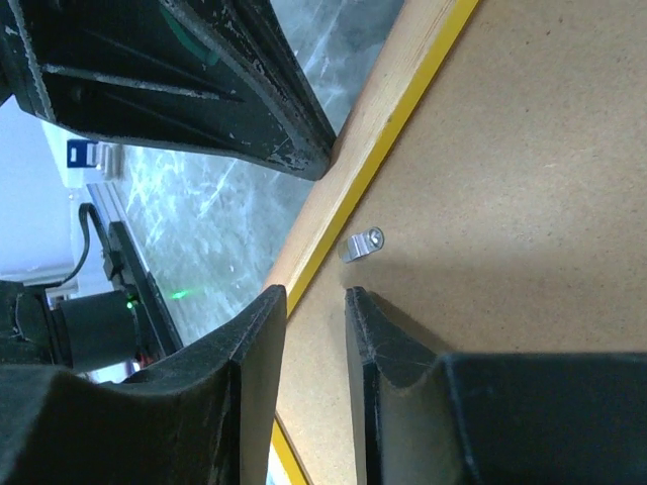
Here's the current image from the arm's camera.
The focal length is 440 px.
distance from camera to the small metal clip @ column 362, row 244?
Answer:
0.149 metres
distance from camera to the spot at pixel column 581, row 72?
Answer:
0.090 metres
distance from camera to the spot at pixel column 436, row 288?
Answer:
0.127 metres
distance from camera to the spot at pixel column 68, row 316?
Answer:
0.345 metres
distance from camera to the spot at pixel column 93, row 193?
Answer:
0.496 metres
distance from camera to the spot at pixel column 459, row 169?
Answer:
0.116 metres
